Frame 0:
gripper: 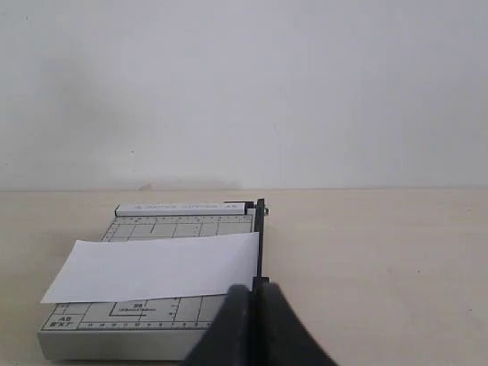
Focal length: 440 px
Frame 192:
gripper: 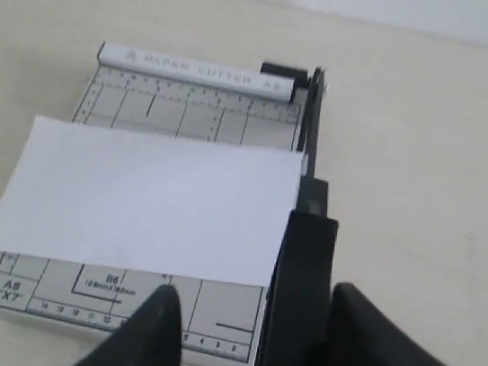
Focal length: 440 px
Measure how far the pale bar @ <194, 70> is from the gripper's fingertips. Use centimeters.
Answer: 30.4 centimetres
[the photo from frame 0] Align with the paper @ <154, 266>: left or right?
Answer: left
